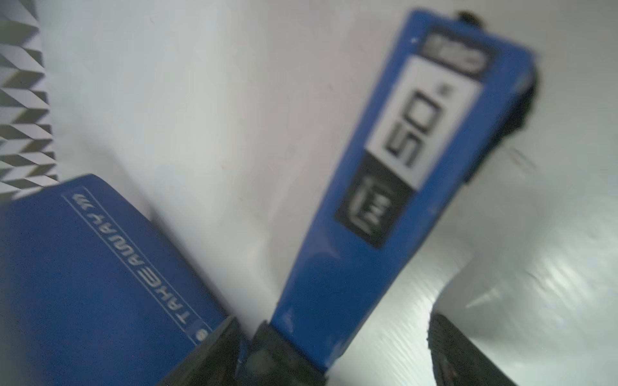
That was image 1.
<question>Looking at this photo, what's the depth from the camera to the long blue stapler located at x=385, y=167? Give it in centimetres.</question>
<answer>5.8 cm</answer>
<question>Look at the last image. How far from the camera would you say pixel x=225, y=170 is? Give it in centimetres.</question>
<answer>12.9 cm</answer>
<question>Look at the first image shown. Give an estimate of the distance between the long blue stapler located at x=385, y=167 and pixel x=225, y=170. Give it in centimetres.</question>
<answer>10.3 cm</answer>
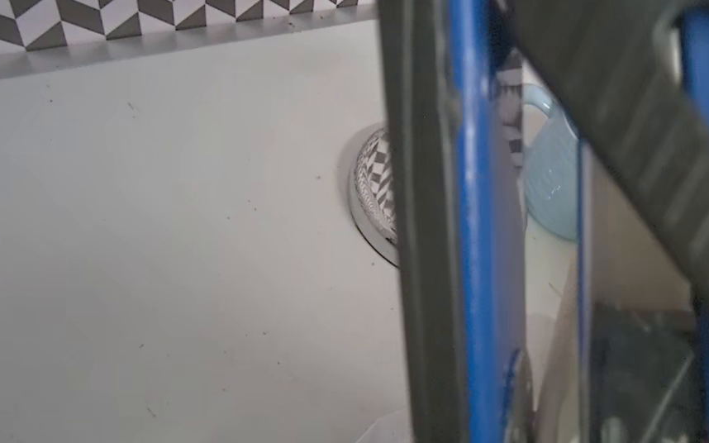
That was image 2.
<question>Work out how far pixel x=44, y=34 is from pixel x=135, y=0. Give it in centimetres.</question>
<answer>6.4 cm</answer>
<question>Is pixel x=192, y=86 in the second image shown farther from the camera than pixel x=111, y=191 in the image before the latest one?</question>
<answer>yes</answer>
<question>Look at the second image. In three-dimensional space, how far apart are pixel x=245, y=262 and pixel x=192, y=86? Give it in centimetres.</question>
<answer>16.2 cm</answer>
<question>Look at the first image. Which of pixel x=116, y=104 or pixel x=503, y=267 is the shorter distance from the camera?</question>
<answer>pixel x=503, y=267</answer>
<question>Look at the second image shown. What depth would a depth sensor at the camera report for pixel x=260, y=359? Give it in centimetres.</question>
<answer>37.7 cm</answer>
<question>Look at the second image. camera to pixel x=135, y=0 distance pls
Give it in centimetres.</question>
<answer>49.4 cm</answer>
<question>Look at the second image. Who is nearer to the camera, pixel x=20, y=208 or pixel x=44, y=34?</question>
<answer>pixel x=20, y=208</answer>
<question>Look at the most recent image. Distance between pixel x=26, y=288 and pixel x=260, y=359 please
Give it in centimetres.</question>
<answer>13.3 cm</answer>
